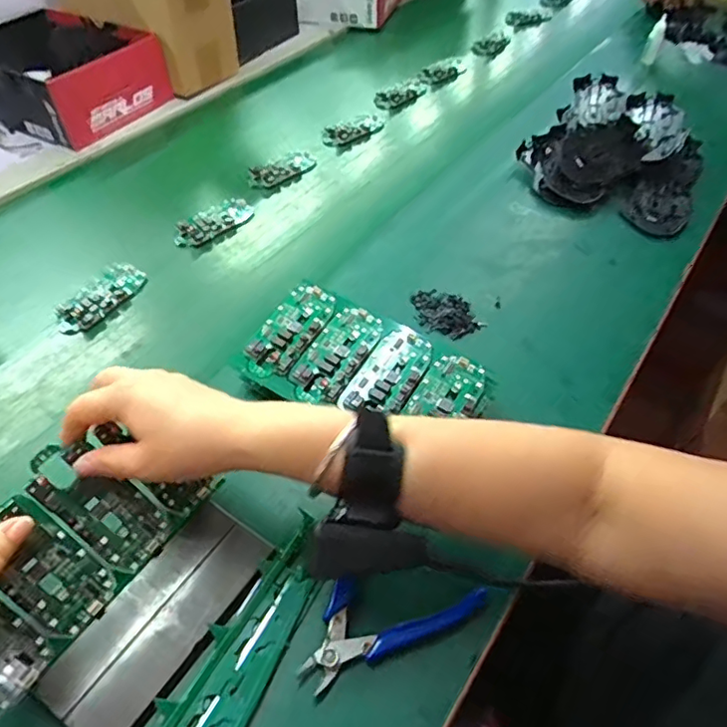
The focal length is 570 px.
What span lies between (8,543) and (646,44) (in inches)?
41.54

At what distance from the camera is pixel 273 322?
0.492 meters

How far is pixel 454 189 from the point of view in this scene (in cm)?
68.3

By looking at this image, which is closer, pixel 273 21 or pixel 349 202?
pixel 349 202

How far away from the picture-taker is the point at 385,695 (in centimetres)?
34.5

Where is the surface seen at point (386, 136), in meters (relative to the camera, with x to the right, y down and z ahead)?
(0.033, -0.323, 0.814)

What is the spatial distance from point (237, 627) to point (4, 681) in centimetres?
13.1

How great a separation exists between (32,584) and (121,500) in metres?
0.068

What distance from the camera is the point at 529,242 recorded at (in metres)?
0.628

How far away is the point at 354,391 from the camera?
447 millimetres

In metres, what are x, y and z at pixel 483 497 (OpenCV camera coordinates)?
(0.069, 0.077, 0.330)

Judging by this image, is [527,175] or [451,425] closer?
[451,425]

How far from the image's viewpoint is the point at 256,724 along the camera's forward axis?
33.6 centimetres

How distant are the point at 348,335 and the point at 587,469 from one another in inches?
8.94

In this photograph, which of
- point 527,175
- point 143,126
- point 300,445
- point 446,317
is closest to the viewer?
point 300,445

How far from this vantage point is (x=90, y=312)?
0.551 metres

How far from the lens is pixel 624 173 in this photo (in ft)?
2.190

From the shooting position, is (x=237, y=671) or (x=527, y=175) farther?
(x=527, y=175)

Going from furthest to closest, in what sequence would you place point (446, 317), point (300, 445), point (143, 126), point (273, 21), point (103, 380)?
point (273, 21)
point (143, 126)
point (446, 317)
point (103, 380)
point (300, 445)

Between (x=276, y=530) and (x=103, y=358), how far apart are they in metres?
0.243

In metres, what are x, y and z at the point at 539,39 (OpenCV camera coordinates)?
(0.334, -0.616, 1.087)

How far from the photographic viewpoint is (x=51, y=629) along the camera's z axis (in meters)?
0.344

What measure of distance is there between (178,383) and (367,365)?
0.498 feet
